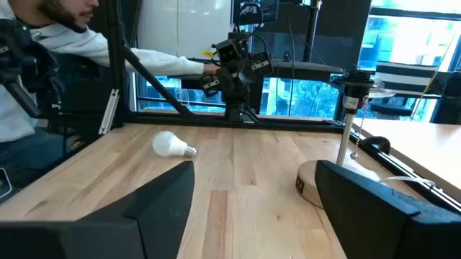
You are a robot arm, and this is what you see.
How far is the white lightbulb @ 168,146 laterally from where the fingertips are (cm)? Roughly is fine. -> 16 cm to the left
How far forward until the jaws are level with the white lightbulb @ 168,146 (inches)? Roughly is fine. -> 15 in
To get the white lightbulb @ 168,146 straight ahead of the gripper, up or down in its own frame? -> down
